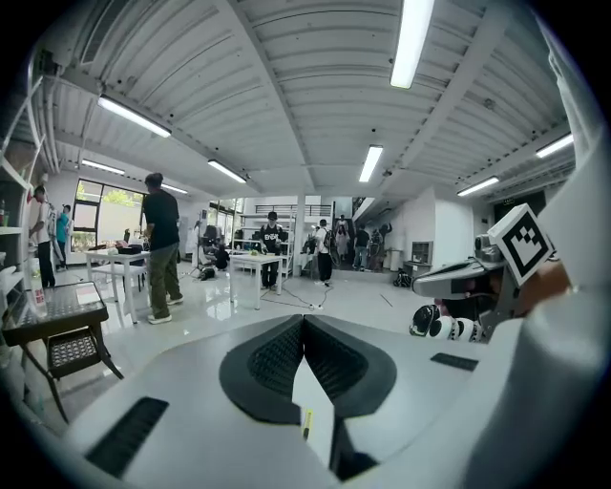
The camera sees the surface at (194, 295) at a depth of 214 cm.
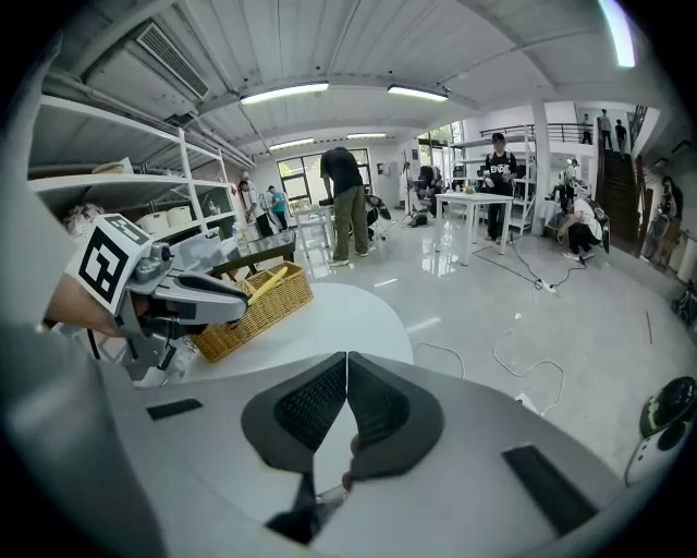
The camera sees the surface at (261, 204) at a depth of 316 cm.
